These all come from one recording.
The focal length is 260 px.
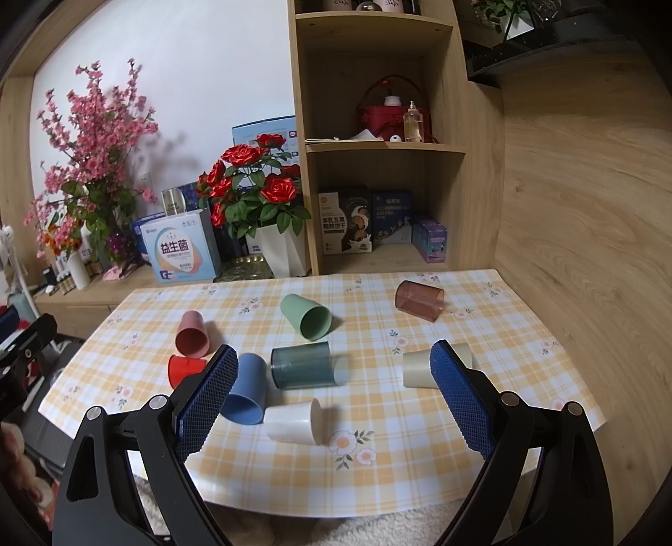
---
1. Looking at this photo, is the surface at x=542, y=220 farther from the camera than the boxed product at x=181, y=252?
nope
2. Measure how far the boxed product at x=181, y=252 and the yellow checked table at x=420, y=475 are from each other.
894 millimetres
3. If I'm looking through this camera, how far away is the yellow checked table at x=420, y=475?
243 millimetres
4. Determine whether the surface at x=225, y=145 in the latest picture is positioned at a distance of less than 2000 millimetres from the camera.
yep
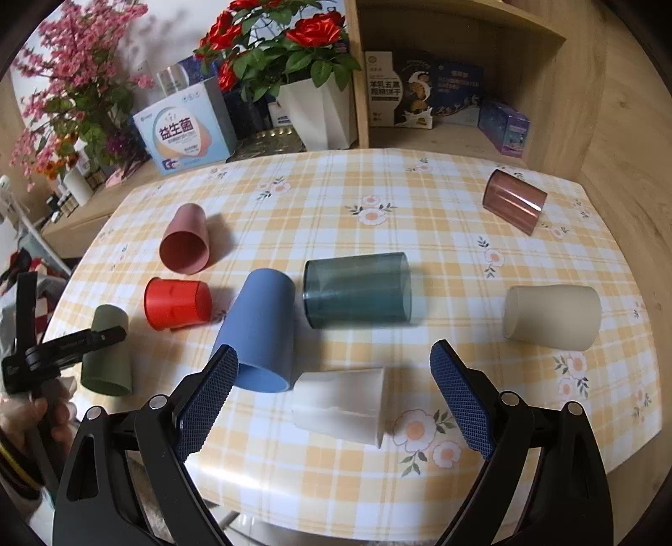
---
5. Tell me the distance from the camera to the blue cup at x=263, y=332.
195 millimetres
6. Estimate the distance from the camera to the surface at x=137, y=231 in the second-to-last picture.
940 millimetres
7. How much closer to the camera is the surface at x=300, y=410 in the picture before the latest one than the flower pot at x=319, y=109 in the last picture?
133 millimetres
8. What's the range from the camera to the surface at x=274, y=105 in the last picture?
635 millimetres
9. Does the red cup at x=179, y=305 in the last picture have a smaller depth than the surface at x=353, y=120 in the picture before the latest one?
yep
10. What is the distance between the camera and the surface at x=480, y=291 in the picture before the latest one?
598 millimetres
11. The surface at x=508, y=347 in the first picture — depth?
413 millimetres
